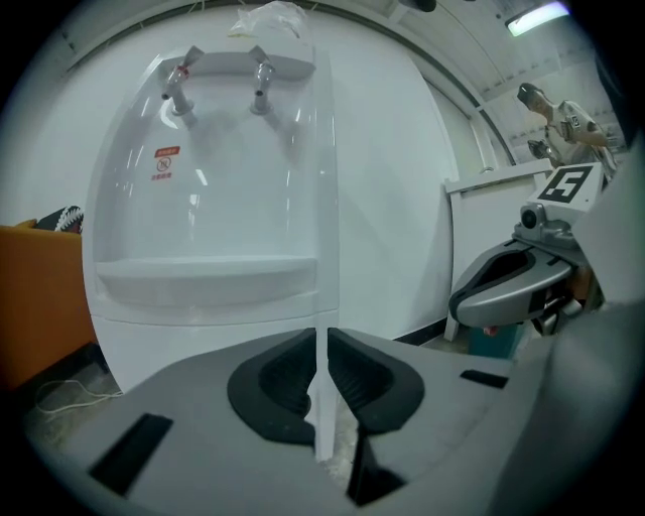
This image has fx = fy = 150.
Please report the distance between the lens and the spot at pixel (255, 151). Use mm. 150 millimeters.
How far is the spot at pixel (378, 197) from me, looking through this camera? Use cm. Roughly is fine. 51 centimeters.
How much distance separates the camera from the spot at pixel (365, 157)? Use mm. 483 millimeters.
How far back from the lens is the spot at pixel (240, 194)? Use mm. 147 millimeters.
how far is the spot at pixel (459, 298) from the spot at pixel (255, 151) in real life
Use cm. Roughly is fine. 25 centimeters.
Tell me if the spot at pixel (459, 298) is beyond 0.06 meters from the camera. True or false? True.
